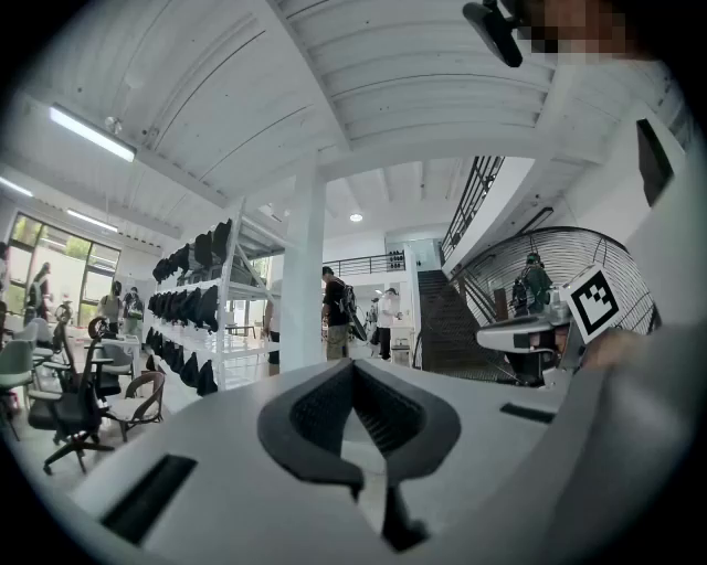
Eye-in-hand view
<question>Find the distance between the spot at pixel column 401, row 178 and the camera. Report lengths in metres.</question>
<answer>5.4</answer>
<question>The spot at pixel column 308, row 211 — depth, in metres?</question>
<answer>1.2</answer>
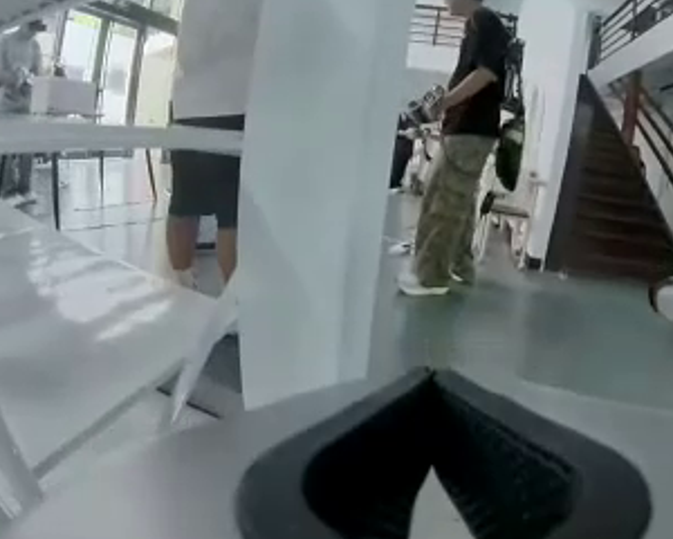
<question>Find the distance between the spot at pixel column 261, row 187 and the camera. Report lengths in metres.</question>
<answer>0.6</answer>
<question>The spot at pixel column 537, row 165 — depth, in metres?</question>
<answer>2.2</answer>
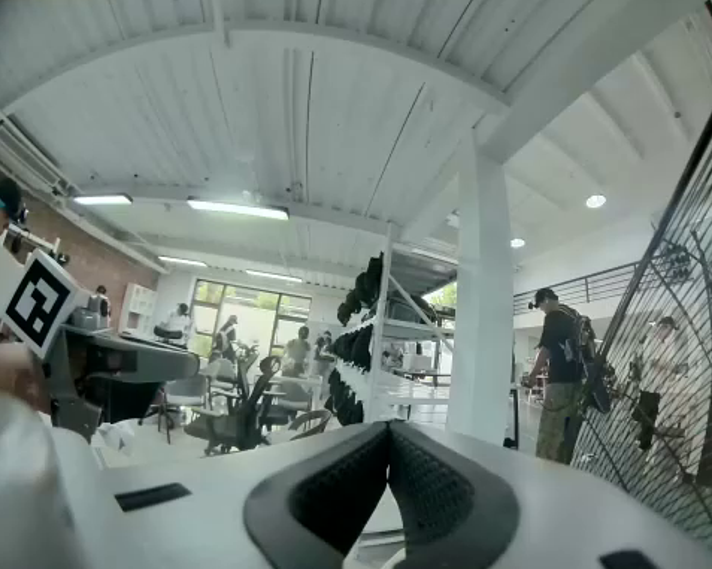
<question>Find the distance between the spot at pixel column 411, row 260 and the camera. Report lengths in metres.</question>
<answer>1.4</answer>
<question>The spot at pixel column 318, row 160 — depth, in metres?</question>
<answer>1.9</answer>
